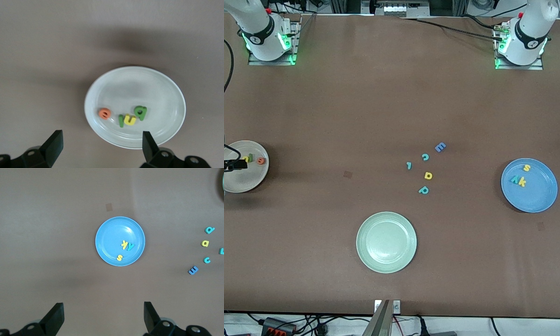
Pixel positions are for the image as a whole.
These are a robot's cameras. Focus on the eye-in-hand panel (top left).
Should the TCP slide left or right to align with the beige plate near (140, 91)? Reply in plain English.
The beige plate near (140, 91) is positioned to the gripper's right.
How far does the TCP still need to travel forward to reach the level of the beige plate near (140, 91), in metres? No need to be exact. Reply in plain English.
The forward distance from the fingertips along the gripper's pointing direction to the beige plate near (140, 91) is 0.11m.
